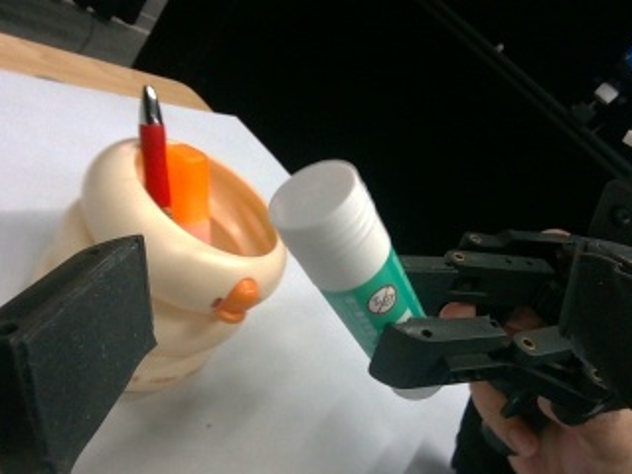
nearest pick (the cream cup near x=184, y=287, the point at x=508, y=204) ... The cream cup near x=184, y=287.
nearest pick (the point at x=68, y=421, the point at x=415, y=301) ... The point at x=68, y=421.
nearest pick (the point at x=591, y=431, the point at x=480, y=372) ... The point at x=480, y=372.
nearest pick (the point at x=552, y=135, the point at x=162, y=273) ... The point at x=162, y=273.
Distance (the cream cup near x=184, y=287, the point at x=415, y=301) ... 3.6 inches.
